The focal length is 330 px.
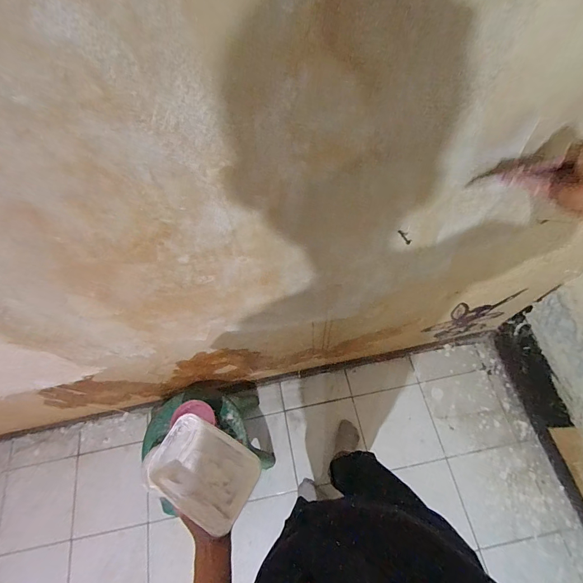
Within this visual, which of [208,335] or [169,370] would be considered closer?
[208,335]

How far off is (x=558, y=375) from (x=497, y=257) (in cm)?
69.9

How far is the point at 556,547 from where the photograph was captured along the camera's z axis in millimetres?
1181

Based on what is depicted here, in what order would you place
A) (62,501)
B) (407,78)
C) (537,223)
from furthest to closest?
(62,501) > (537,223) > (407,78)

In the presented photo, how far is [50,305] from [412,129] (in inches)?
25.21

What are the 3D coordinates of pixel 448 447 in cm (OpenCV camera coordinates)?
(62.2, 62.1, 131.9)

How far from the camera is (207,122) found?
325 mm

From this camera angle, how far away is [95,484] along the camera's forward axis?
138.6 cm

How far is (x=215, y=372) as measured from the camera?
3.876 feet

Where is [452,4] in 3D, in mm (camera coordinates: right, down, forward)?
(136, -242, 281)

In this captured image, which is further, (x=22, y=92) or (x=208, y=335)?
(x=208, y=335)

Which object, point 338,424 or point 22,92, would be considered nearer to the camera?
point 22,92

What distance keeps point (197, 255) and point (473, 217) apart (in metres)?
0.48

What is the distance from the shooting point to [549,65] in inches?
13.99

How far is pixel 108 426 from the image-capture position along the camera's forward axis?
144.4 centimetres

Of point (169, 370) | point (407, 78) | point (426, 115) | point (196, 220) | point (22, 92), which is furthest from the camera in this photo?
point (169, 370)

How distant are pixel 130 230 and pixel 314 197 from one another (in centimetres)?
25.5

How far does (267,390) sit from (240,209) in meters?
1.14

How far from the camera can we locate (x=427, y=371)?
144.9cm

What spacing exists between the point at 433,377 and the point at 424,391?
77mm

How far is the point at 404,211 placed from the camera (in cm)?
53.7

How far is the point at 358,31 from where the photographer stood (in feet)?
0.93

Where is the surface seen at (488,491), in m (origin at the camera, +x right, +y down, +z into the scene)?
(0.750, 0.762, 1.267)
